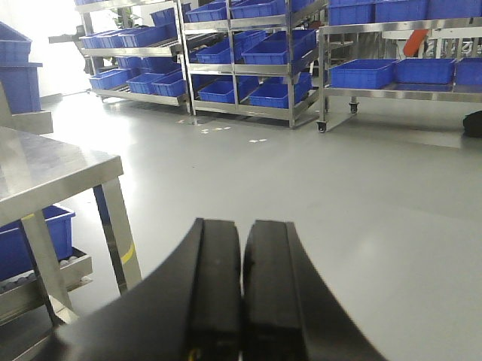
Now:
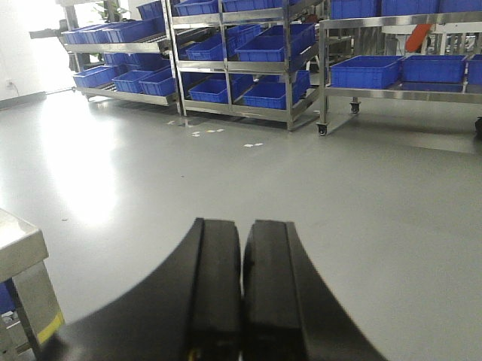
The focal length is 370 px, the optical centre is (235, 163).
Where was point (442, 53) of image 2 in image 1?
[437, 57]
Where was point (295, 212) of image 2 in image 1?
[294, 197]
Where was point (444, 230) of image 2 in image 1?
[425, 211]
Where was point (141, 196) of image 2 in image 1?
[156, 184]
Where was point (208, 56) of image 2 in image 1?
[216, 59]
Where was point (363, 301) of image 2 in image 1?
[348, 265]
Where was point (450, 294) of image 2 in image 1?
[424, 260]
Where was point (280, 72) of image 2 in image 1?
[283, 74]
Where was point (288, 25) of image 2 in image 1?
[290, 31]
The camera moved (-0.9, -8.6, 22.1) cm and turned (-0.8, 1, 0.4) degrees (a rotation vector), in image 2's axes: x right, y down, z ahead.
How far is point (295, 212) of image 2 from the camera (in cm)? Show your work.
In image 1: (294, 197)
Lens distortion: small
Corrected for the turn = (294, 197) rotated by (0.8, -1, -0.4) degrees = (288, 191)
Shift in y = 191 - 212 = -21 px
Pixels from centre = 191 - 163 = 28 px
Depth = (focal length · move down - pixels from centre · move ahead) / shift = (370 · (-8.6) - 28 · 22.1) / (-21) = (-3182 - 618.8) / (-21) = -3800.8 / (-21) = 181.0 cm
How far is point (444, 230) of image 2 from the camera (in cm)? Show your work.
In image 1: (425, 211)
Lens distortion: small
Corrected for the turn = (425, 211) rotated by (0.8, -1, -0.4) degrees = (417, 204)
Shift in x = 417 - 444 = -27 px
Pixels from centre = 417 - 235 = 182 px
Depth = (focal length · move right - pixels from centre · move ahead) / shift = (370 · (-0.9) - 182 · 22.1) / (-27) = (-333 - 4022.2) / (-27) = -4355.2 / (-27) = 161.3 cm
